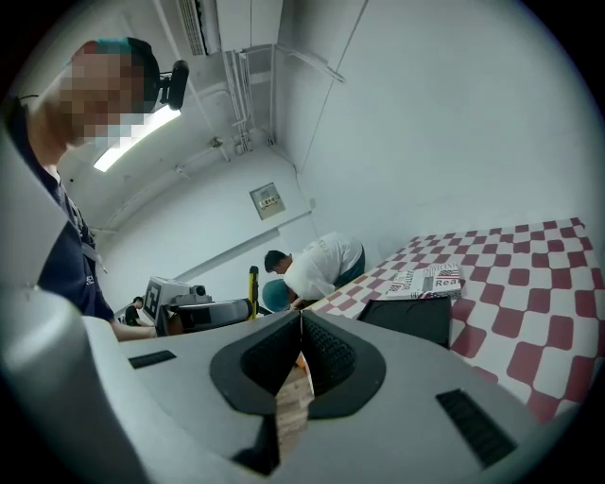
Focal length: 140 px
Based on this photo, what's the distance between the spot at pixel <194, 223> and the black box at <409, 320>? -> 2.96 m
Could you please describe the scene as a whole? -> The scene is an indoor room with pale walls, exposed pipes and a bright ceiling light. A person wearing a cap and a head-mounted device stands at the left, while others are visible further back, including one bending over. A checked surface at the right holds a flat black object and a printed item, and the gripper occupies the foreground.
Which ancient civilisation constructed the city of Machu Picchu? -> Machu Picchu was constructed by the Inca civilisation.
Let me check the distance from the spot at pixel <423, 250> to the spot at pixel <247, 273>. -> 2.43 m
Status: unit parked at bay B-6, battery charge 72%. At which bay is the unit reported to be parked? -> B-6
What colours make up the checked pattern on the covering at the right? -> Dark red and white
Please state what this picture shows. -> The picture shows a wide-angle view past a gripper of people in a white-walled room beside a surface with a checked covering.
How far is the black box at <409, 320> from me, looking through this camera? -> 0.27 m
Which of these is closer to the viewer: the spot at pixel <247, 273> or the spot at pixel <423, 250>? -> The spot at pixel <423, 250>
